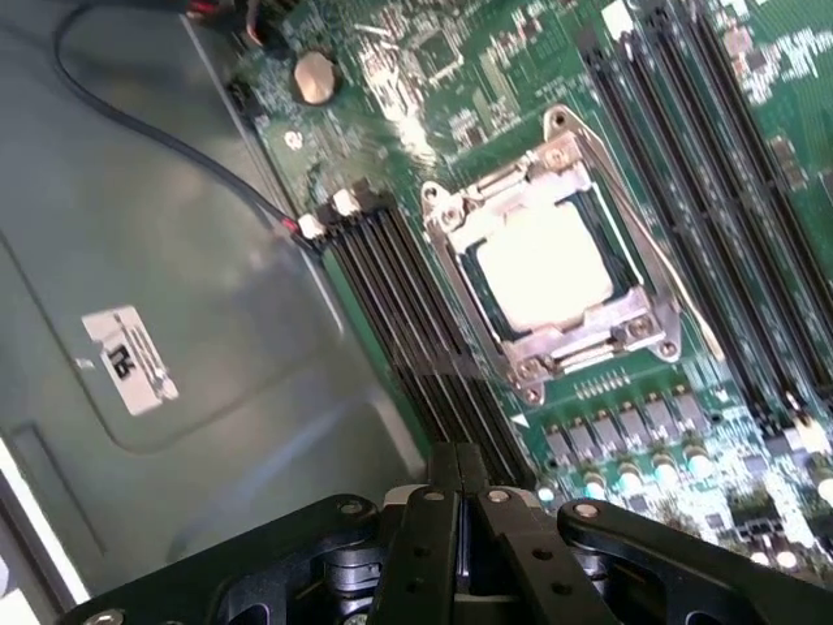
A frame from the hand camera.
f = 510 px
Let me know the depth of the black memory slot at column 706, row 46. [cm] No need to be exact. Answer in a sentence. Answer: It's about 16 cm away.
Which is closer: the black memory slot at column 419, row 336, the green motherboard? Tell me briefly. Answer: The green motherboard, it seems.
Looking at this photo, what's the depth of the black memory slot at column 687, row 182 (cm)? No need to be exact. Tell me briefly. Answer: Around 17 cm.
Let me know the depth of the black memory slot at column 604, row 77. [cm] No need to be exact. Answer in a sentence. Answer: That's 18 cm.
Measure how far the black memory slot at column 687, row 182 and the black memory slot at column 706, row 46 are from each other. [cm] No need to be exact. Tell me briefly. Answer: Best guess: 4 cm.
